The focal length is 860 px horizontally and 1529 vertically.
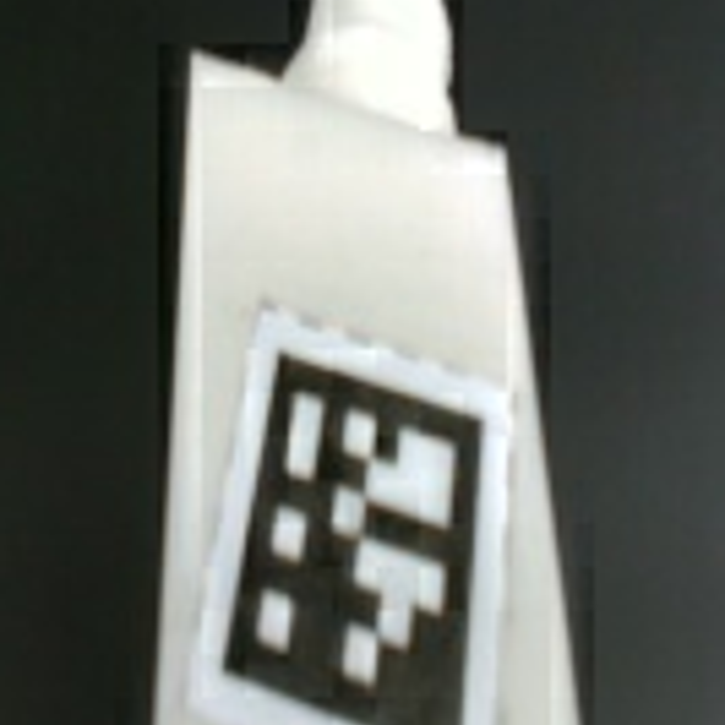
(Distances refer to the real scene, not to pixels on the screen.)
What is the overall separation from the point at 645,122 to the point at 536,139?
0.092 ft

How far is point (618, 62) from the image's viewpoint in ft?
0.764

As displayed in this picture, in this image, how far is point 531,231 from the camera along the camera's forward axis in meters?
0.215

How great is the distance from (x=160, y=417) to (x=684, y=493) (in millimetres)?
117

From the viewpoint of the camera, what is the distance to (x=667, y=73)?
0.232 m

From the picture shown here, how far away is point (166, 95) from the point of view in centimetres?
22.3

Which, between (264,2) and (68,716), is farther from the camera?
(264,2)

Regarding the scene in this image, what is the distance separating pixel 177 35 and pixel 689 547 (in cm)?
14.5

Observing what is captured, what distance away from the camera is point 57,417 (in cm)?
19.3

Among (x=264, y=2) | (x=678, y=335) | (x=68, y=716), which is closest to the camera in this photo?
(x=68, y=716)

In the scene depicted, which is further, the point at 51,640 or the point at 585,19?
the point at 585,19

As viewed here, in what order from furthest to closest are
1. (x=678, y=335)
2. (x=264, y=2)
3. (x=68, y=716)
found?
1. (x=264, y=2)
2. (x=678, y=335)
3. (x=68, y=716)

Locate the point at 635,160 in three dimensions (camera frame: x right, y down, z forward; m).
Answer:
(0.068, -0.028, 0.223)

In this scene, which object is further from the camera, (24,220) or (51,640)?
(24,220)

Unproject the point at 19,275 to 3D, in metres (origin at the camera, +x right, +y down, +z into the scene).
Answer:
(-0.083, -0.012, 0.204)

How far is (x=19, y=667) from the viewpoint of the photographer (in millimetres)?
175

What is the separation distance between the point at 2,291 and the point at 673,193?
0.541 ft

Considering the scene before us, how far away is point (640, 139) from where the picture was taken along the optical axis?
226 millimetres

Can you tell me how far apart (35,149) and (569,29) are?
142 mm

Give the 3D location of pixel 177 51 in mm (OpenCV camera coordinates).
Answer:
(-50, -47, 228)

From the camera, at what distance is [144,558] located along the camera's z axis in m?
0.184

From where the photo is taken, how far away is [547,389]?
0.201 meters
